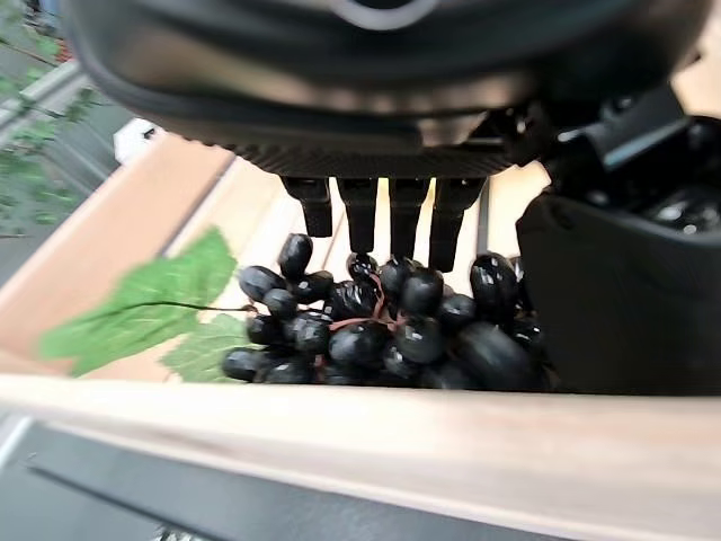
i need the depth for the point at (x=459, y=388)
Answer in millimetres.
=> The point at (x=459, y=388) sits about 103 millimetres away.
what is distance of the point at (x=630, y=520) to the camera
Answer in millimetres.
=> About 73 millimetres from the camera.
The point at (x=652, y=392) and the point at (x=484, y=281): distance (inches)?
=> Roughly 2.4 inches.
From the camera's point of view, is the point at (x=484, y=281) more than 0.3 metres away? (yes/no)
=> No.
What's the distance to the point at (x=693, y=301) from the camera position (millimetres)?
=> Roughly 52 millimetres.
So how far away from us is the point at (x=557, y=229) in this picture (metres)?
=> It's 0.063 metres away.
